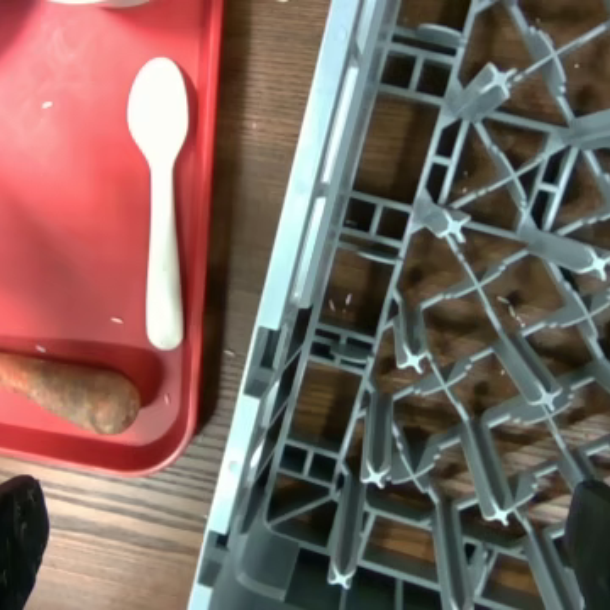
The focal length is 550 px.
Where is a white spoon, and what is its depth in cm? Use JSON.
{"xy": [160, 94], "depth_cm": 29.0}
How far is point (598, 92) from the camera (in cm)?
26.0
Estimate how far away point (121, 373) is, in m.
0.335
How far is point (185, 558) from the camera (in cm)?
36.0
